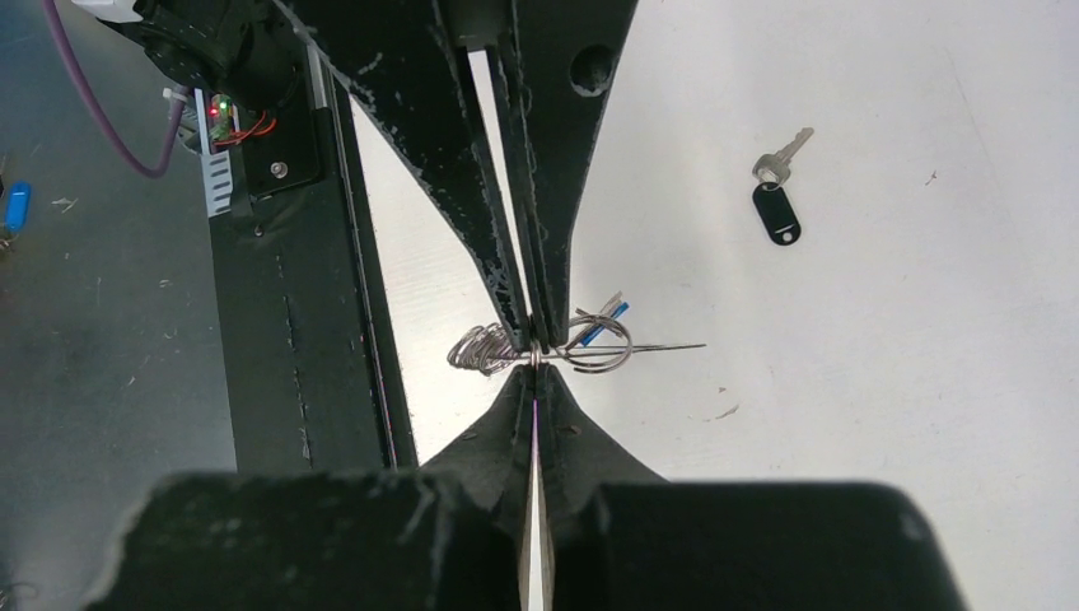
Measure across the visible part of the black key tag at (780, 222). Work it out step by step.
Real span ≈ 4.7 cm
Edges: (762, 184), (791, 243)
Span in pixels = sqrt((791 - 762)^2 + (243 - 184)^2) = 66 px
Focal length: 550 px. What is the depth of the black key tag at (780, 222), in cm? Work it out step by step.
Distance from the camera = focal length * real span / span in pixels = 550 * 4.7 / 66 = 39.2 cm
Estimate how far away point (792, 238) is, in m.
0.387
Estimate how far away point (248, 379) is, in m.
0.455
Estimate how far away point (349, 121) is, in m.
0.465
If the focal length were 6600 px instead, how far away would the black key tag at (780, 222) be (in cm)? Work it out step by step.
Distance from the camera = focal length * real span / span in pixels = 6600 * 4.7 / 66 = 470.0 cm
